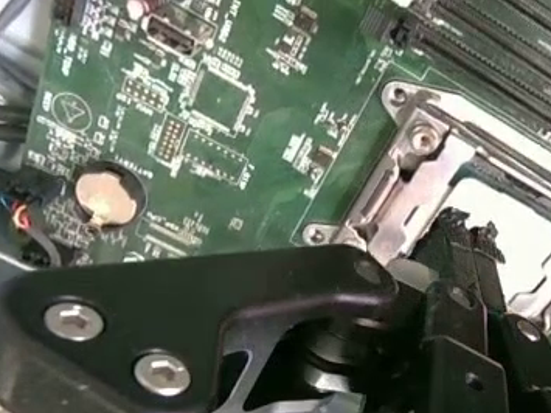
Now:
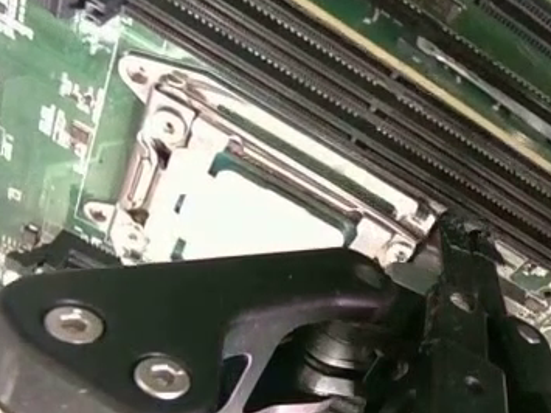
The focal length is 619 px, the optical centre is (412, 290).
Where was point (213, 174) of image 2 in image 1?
[452, 184]
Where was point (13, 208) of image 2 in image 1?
[229, 238]
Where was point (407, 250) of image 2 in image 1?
out of view
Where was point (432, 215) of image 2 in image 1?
out of view
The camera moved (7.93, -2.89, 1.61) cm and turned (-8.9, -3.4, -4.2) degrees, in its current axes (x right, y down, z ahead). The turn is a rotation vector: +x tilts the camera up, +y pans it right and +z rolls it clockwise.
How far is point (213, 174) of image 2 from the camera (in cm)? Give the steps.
In image 1: (452, 184)
Lens distortion: small
Corrected for the turn = (452, 184) rotated by (8.9, 3.4, 4.2) degrees = (503, 85)
Parallax in x = 503 - 213 = 290 px
Pixels from centre = 503 - 412 = 91 px
Depth = (focal length * move right - pixels from centre * move ahead) / parallax = (619 * 7.93 - 91 * 1.61) / 290 = (4908.67 - 146.51) / 290 = 4762.16 / 290 = 16.4 cm
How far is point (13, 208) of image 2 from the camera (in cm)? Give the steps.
In image 1: (229, 238)
Lens distortion: too large to triangulate
Estimated depth ~ 19.5 cm
